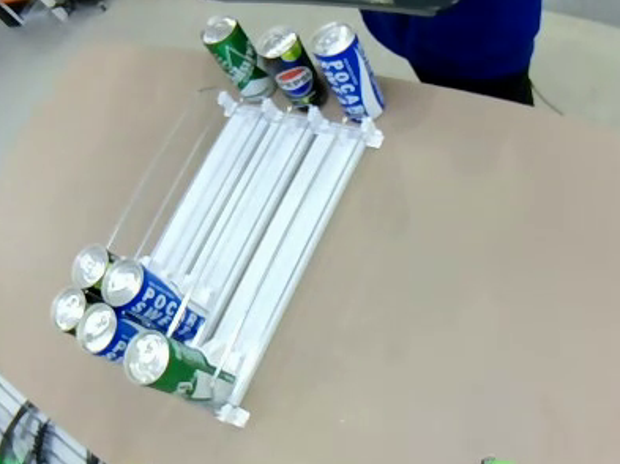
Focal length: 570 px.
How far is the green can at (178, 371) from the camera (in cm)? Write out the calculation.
Real size ≈ 4.7 cm
Endpoints: (172, 392), (186, 345)
Size in pixels = √((186 − 172)² + (392 − 345)²) = 49 px
Distance = focal length × real size ÷ size in pixels = 570 × 4.7 ÷ 49 = 54.7 cm
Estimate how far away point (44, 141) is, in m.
0.921
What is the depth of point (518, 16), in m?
0.818
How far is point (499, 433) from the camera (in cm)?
52.2
